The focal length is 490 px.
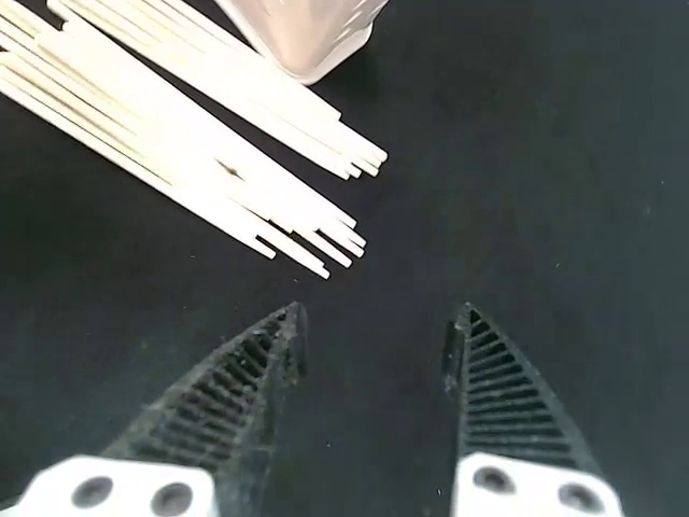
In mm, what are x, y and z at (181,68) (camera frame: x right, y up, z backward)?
(-83, 98, -260)

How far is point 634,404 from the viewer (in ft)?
1.097

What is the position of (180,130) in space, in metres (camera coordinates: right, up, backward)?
(-0.084, 0.064, -0.259)

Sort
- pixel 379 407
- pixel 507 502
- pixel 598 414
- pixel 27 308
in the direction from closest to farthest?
pixel 507 502 < pixel 27 308 < pixel 379 407 < pixel 598 414

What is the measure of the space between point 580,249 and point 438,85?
145mm

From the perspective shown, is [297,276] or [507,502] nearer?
[507,502]

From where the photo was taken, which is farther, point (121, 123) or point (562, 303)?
point (562, 303)

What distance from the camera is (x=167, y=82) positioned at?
258 mm

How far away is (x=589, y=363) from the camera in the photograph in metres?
0.325

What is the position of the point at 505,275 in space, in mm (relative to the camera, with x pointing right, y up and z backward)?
(106, -14, -311)

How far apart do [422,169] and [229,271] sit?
0.131 metres

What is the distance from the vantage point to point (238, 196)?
0.266 metres

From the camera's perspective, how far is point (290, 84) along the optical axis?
27.6 cm

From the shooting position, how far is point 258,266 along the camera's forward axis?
10.55 inches

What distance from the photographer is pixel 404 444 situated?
0.285 m

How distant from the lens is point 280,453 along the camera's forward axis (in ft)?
0.870

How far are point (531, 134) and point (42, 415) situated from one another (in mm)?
323

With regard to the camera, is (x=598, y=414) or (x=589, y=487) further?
(x=598, y=414)

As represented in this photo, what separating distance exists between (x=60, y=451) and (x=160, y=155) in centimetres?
15.3

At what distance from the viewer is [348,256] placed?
28.3 cm

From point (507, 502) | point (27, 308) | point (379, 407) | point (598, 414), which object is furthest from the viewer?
point (598, 414)

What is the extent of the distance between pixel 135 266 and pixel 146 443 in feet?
0.590

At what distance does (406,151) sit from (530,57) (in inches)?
4.49
